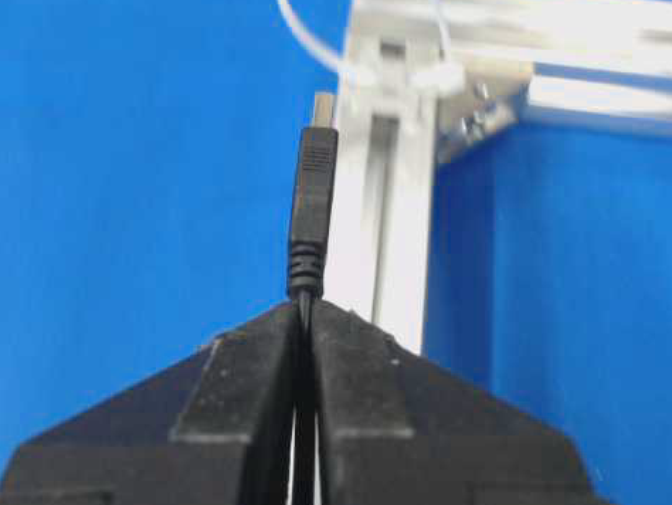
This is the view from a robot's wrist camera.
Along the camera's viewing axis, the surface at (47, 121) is 0.29 m out.
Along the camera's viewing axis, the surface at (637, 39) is 0.27 m out.
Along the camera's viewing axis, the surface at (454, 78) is 0.25 m out.
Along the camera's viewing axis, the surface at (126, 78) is 0.30 m out.
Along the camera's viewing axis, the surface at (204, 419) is 0.10 m out.
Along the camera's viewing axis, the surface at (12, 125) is 0.28 m out.
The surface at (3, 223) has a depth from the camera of 0.26 m.
